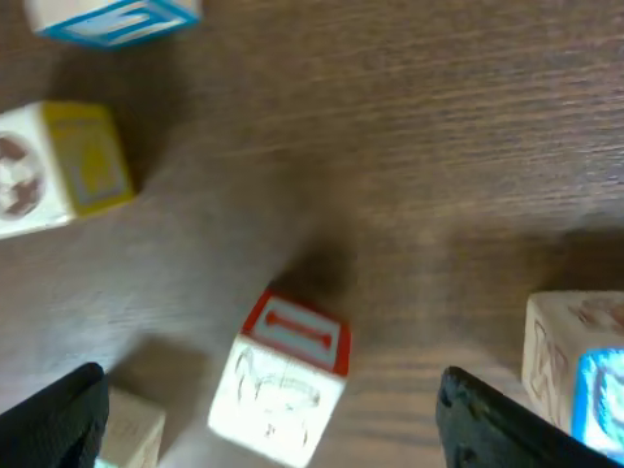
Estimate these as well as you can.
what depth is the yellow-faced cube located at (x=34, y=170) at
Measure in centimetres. 9.7
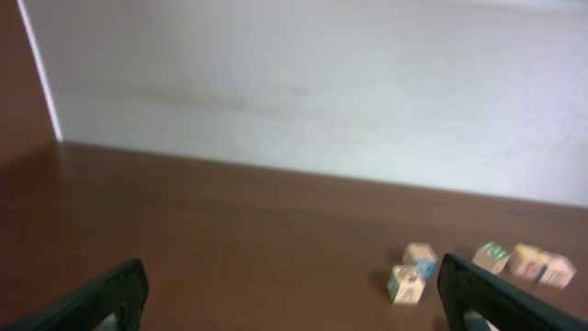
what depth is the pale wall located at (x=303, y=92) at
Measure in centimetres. 58.5
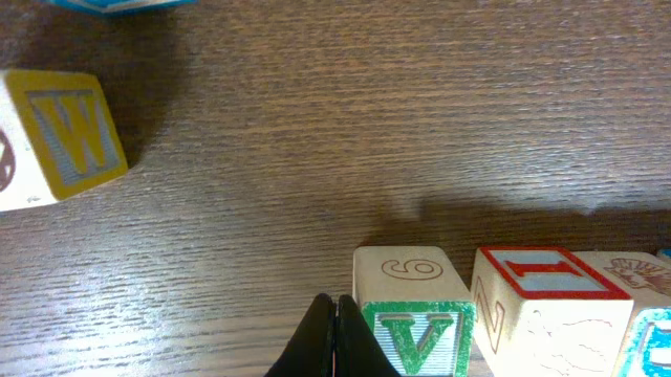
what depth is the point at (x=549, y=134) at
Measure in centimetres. 10.2
